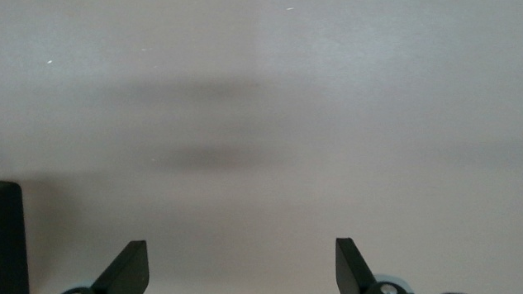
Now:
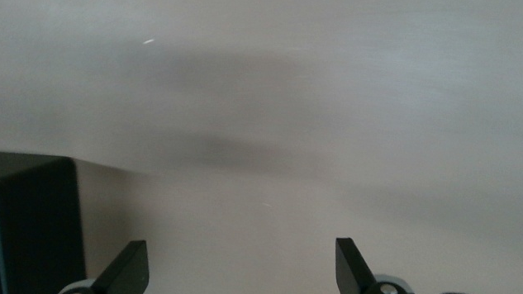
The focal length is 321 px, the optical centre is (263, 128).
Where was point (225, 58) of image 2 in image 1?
[102, 63]
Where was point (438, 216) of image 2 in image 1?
[263, 142]
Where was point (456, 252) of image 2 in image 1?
[281, 165]
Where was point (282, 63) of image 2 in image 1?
[138, 60]
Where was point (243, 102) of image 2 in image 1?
[120, 91]
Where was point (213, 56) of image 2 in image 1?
[94, 64]
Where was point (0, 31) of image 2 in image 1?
out of view
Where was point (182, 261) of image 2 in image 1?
[106, 212]
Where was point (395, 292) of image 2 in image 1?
on the gripper
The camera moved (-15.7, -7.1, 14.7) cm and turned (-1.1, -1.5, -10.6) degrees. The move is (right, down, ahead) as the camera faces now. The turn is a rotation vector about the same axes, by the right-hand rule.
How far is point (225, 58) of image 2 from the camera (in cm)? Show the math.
In image 1: (102, 63)
Lens distortion: small
Corrected for the turn = (102, 63) rotated by (1.1, 1.5, 10.6) degrees = (127, 30)
Parallax in x = 127 − 225 = -98 px
Pixels from centre = 127 − 263 = -136 px
Depth = (focal length × move right − pixels from centre × move ahead) / parallax = (321 × (-15.7) − (-136) × 14.7) / (-98) = (-5039.7 − (-1999.2)) / (-98) = -3040.5 / (-98) = 31.0 cm
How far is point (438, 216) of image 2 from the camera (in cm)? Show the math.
In image 1: (263, 142)
Lens distortion: small
Corrected for the turn = (263, 142) rotated by (1.1, 1.5, 10.6) degrees = (269, 136)
Parallax in x = 269 − 438 = -169 px
Pixels from centre = 269 − 263 = 6 px
Depth = (focal length × move right − pixels from centre × move ahead) / parallax = (321 × (-15.7) − 6 × 14.7) / (-169) = (-5039.7 − 88.2) / (-169) = -5127.9 / (-169) = 30.3 cm
